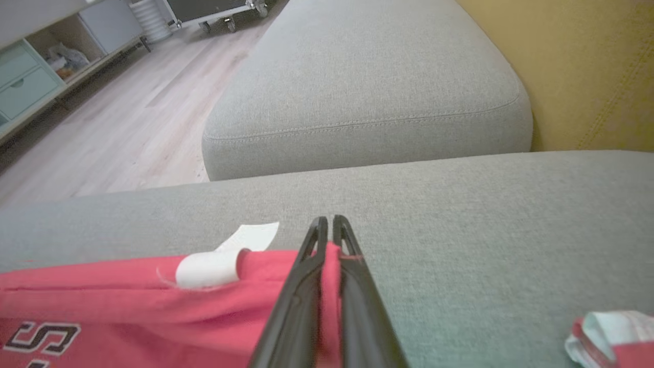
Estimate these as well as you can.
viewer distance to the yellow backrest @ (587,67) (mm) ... 286
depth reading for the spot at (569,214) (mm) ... 184
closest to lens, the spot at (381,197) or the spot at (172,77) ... spot at (381,197)
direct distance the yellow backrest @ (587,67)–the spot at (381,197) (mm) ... 316
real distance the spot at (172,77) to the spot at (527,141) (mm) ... 2070
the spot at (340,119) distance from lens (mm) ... 379
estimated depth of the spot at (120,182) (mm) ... 1021
